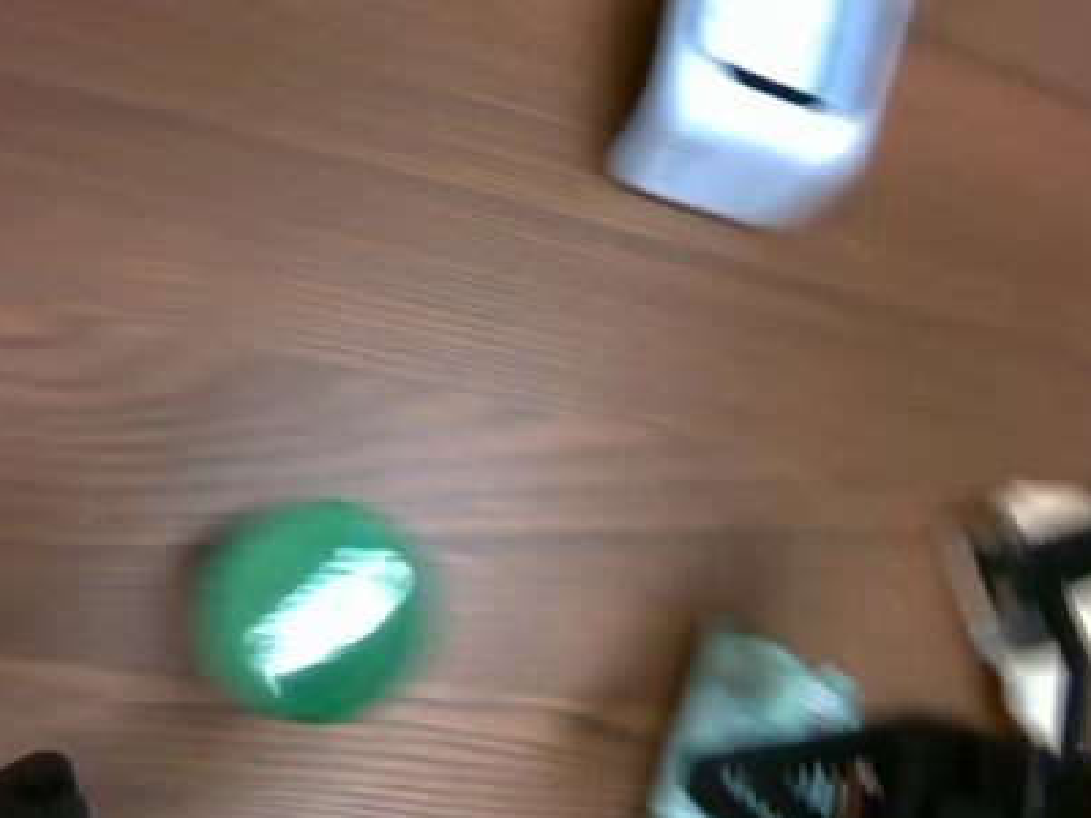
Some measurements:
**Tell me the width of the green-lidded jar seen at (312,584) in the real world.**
Around 6.6 cm

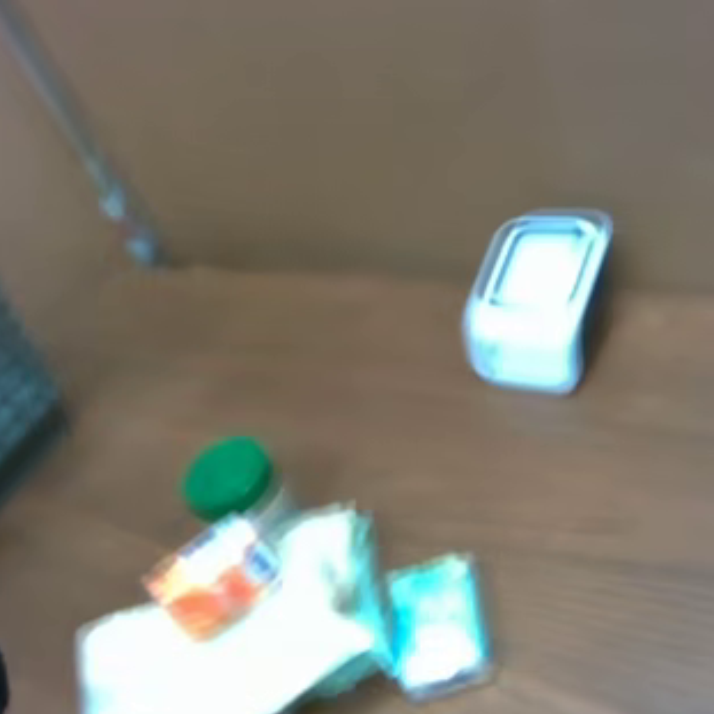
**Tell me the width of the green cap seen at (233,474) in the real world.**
Around 6.5 cm

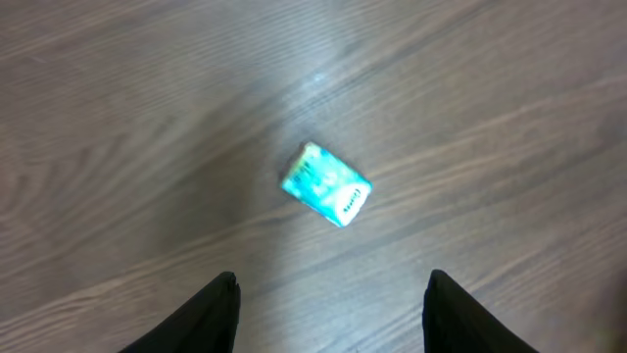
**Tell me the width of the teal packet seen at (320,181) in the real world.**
Around 4.9 cm

